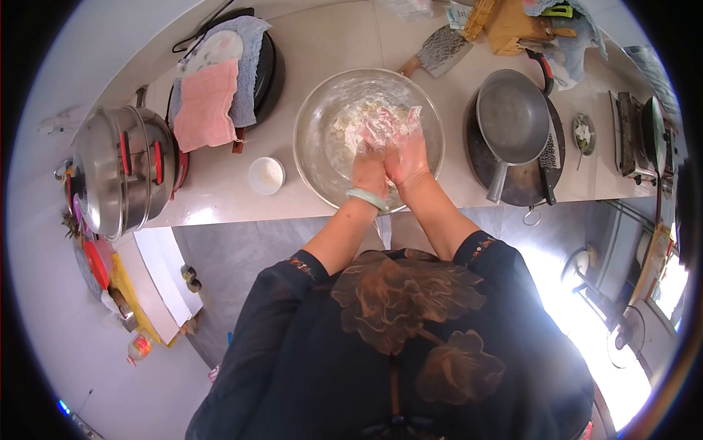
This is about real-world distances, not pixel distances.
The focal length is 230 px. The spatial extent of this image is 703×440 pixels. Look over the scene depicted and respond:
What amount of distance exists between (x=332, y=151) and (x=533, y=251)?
4.697ft

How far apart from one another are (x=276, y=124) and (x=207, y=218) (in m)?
0.377

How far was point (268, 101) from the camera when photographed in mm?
431

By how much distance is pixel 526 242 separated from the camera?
1.075 metres

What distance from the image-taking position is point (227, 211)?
607mm

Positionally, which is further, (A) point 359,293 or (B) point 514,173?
(B) point 514,173

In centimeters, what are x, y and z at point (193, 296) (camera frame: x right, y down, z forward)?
(-129.3, 67.5, 144.3)

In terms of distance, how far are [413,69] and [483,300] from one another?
1.565ft

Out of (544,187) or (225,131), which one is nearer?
(225,131)

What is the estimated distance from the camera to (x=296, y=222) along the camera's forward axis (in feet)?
4.635

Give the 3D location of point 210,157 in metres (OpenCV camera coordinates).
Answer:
(-0.394, -0.162, 0.538)

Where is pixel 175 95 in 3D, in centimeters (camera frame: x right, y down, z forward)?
(-41.5, -28.4, 36.0)

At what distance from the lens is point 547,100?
0.358 m

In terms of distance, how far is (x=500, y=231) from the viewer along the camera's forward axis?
3.598ft

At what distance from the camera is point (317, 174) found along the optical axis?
1.636ft

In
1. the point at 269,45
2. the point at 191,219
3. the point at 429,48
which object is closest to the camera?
the point at 269,45

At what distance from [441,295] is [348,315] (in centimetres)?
10.0

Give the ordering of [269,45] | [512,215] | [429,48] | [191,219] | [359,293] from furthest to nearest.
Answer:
[512,215], [191,219], [429,48], [269,45], [359,293]

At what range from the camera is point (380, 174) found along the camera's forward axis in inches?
14.04

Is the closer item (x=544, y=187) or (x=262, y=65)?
(x=262, y=65)

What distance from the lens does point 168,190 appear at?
44.3 centimetres

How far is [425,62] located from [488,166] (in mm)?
285

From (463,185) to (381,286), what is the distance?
425 mm
